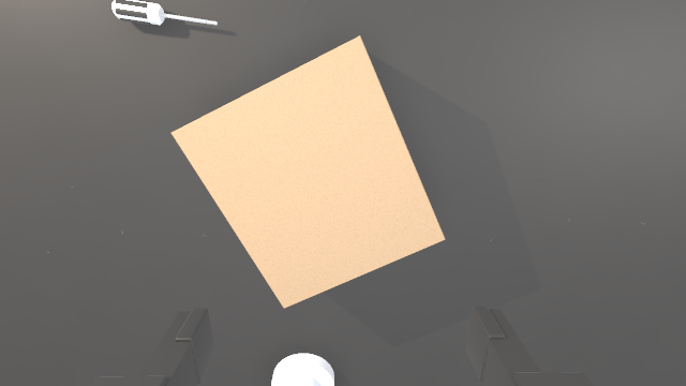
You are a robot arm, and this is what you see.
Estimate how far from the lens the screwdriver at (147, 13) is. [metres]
0.329 metres.
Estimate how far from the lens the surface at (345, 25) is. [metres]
0.355 metres.
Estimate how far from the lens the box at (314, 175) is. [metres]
0.320 metres.
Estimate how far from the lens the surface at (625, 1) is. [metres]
0.356 metres.
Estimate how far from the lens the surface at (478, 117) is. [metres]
0.390 metres.
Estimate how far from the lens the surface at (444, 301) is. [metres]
0.469 metres.
